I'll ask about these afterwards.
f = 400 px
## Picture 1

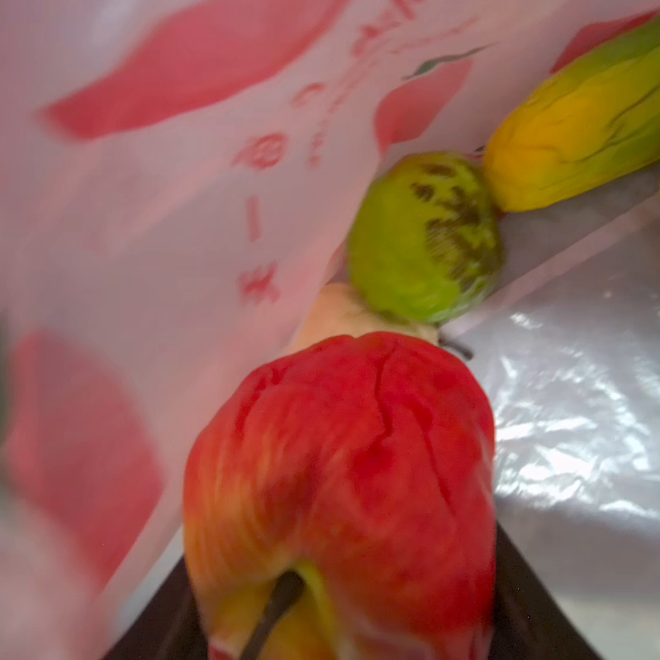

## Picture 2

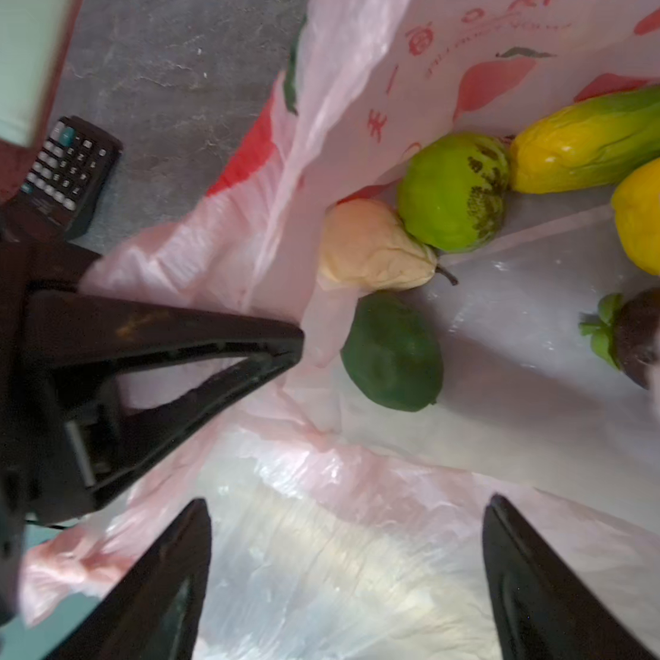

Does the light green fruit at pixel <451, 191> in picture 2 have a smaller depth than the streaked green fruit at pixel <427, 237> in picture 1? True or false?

false

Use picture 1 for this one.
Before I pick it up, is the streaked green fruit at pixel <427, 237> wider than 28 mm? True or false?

true

